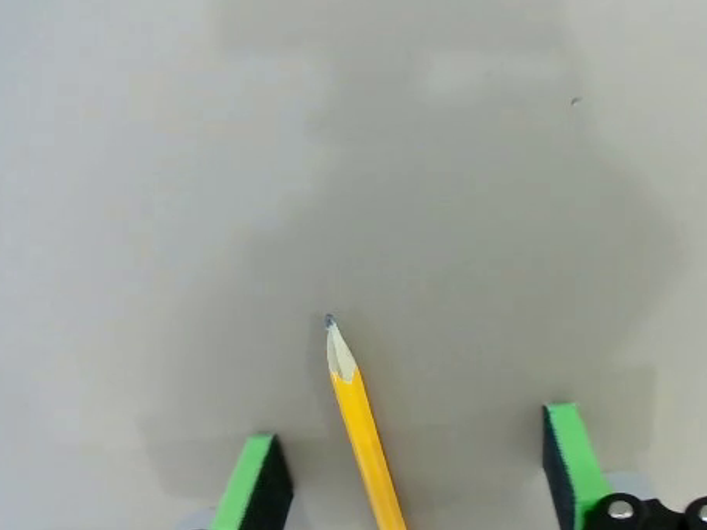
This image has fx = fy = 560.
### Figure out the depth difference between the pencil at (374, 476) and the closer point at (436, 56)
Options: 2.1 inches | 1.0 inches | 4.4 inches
1.0 inches

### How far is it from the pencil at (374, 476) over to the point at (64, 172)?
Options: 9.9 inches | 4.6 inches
4.6 inches

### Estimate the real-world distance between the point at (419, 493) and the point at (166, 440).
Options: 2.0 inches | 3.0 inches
3.0 inches

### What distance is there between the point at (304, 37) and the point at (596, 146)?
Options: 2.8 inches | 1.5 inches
2.8 inches

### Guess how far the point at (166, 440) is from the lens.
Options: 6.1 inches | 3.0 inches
6.1 inches

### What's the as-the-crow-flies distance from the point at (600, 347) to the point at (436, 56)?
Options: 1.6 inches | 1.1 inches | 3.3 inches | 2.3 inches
3.3 inches

